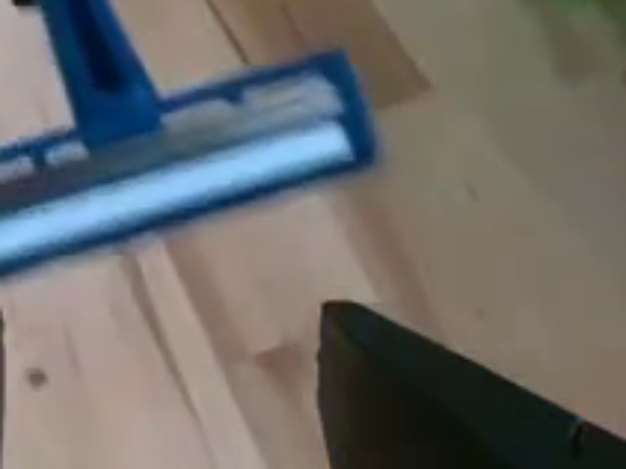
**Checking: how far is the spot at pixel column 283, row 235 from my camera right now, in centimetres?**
26.7 centimetres

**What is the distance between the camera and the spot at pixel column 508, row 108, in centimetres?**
28.2 centimetres

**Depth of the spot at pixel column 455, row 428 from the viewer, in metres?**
0.080 metres

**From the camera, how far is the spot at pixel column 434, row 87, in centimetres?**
28.6 centimetres

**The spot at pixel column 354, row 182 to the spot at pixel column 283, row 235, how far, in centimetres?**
2.5 centimetres

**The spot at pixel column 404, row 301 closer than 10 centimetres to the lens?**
no

